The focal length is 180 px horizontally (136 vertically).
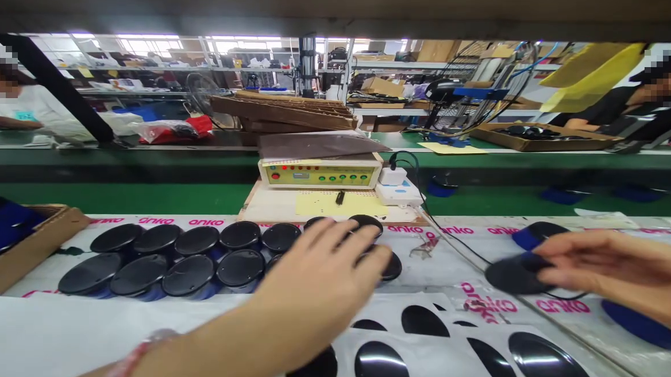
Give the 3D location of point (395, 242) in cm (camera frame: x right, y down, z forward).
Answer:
(10.3, 12.6, 33.7)

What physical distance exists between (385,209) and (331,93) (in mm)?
1849

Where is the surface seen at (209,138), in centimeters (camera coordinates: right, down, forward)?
(-58.7, -30.4, 75.4)

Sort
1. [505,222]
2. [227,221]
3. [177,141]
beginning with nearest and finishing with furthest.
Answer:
[227,221] → [505,222] → [177,141]

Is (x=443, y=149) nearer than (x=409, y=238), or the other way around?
(x=409, y=238)

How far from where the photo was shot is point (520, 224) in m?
0.416

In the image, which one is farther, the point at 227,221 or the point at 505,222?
the point at 505,222

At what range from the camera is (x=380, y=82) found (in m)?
1.699

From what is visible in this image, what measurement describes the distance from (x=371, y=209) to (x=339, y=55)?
186.0cm

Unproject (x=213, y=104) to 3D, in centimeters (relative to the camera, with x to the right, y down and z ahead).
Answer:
(-37.8, -34.7, 49.8)

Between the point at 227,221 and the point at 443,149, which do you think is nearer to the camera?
the point at 227,221

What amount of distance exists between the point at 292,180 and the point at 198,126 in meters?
0.718

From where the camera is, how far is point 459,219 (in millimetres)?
412

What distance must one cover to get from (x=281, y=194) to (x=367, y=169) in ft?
0.680

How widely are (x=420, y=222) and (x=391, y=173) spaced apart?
139 millimetres

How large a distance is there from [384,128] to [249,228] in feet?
8.865

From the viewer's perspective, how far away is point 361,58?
4.685 feet

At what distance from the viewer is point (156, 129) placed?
0.604 meters

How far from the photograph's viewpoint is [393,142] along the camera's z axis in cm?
171.1

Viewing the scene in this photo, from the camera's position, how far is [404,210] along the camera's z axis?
391mm

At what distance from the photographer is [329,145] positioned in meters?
0.428

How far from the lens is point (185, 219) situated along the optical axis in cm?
32.7

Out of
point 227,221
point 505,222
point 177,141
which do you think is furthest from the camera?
point 177,141
